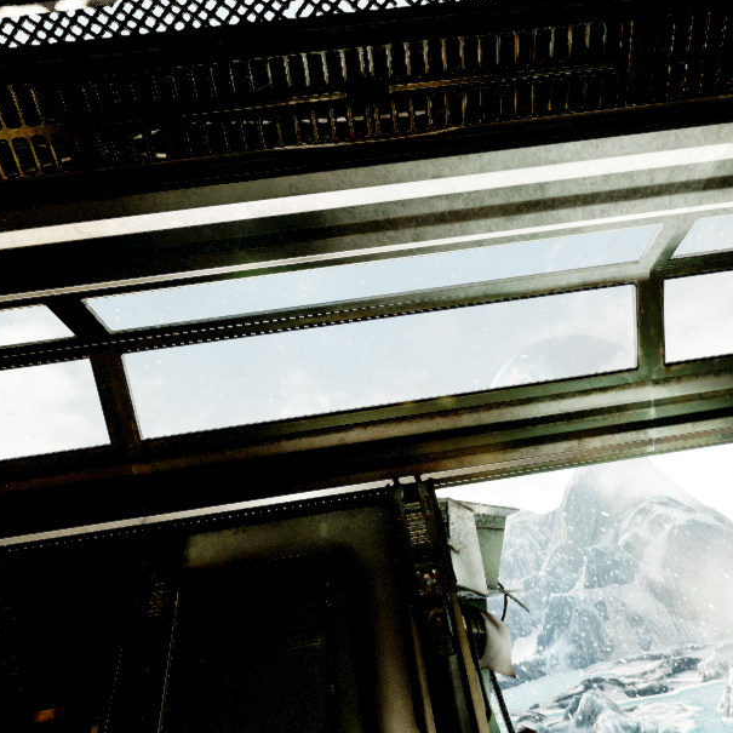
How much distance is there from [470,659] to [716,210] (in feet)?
9.44

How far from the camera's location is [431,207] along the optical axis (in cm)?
203

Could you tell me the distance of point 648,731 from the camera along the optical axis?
32.0 ft

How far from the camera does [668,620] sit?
33778 mm

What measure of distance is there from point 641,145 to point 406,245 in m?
1.23

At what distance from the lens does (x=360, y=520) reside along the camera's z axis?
8.49ft

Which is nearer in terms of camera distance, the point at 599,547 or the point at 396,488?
the point at 396,488

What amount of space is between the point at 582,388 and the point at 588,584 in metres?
52.4

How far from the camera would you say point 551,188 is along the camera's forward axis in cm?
202

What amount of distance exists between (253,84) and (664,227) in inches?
93.8

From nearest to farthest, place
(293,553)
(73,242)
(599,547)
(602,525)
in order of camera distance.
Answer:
(73,242) < (293,553) < (599,547) < (602,525)

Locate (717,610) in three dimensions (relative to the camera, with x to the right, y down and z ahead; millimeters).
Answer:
(30786, 21351, 32827)

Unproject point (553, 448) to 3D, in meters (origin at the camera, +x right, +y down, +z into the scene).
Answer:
(1.32, 0.59, 2.70)

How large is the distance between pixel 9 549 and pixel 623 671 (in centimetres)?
3642

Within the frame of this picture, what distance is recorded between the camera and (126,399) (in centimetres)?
254

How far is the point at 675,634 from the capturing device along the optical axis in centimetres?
3223

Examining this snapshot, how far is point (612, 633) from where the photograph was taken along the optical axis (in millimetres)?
35503

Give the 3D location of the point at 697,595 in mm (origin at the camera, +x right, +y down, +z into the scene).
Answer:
(30425, 21077, 34529)

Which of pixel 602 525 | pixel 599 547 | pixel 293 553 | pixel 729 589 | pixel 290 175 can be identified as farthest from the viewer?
pixel 602 525

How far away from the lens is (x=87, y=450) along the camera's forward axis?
258cm

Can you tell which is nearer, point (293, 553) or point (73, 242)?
point (73, 242)

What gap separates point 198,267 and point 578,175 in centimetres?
205

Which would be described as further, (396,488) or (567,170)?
(396,488)
